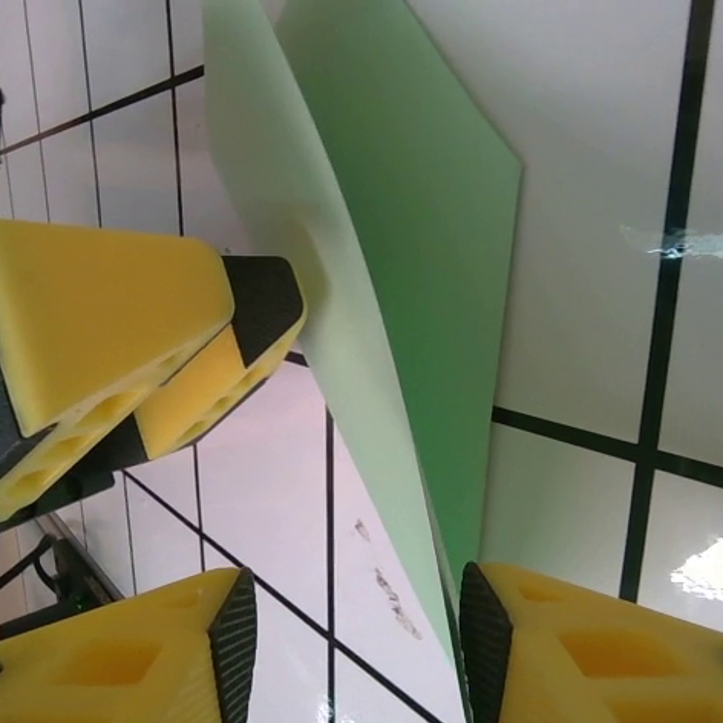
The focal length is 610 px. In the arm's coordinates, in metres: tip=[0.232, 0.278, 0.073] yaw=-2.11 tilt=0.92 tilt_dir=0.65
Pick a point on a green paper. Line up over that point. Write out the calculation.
Green paper: at (426, 172)
Going straight down, the gripper lands at: (578, 498)
Offset right in the image ~ -0.043 m
Offset up in the image ~ 0.073 m
Image right, in the arm's axes = (cos(yaw), sin(yaw)) = (cos(-2.11), sin(-2.11)) = (-0.513, -0.858)
Image up, in the arm's axes = (-sin(yaw), cos(yaw)) = (0.858, -0.513)
Move = offset right * image right + offset up * image up = -0.043 * (-0.513, -0.858) + 0.073 * (0.858, -0.513) = (0.085, -0.001) m
Target = tip + move = (0.232, 0.278) + (0.085, -0.001) = (0.317, 0.277) m
Distance to move = sqrt(0.085**2 + (-0.001)**2) = 0.085 m
Lined up before moving (within 0.02 m)? 0.085 >= 0.02, so no
